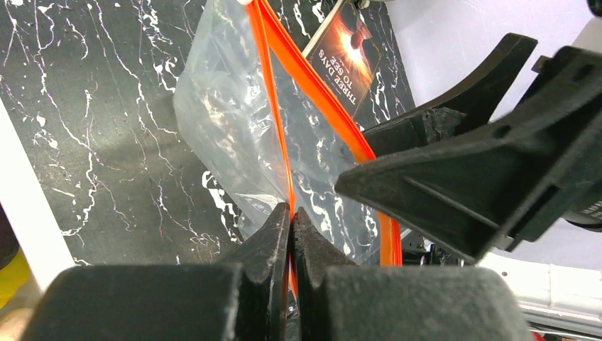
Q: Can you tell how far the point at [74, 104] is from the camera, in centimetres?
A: Estimated at 28.6 centimetres.
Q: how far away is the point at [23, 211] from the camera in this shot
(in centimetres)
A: Close to 14.6 centimetres.
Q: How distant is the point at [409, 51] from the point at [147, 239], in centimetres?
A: Just about 66.7 centimetres.
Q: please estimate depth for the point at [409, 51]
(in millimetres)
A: It's roughly 701 millimetres from the lens.
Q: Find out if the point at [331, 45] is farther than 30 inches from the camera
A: nope
